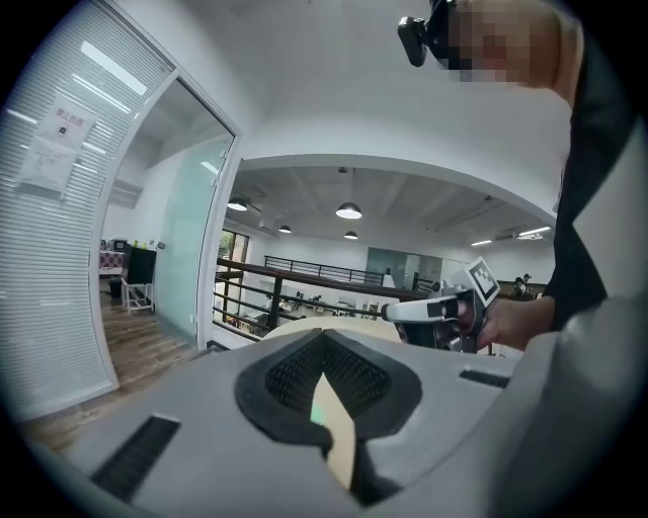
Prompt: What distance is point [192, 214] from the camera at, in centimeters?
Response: 127.6 cm

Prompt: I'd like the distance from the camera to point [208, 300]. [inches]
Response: 52.8 in

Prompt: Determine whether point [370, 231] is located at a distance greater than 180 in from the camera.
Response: yes

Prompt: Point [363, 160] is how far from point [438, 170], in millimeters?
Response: 751 mm

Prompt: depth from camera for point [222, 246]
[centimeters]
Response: 546.7 cm

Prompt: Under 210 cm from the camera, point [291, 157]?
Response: yes

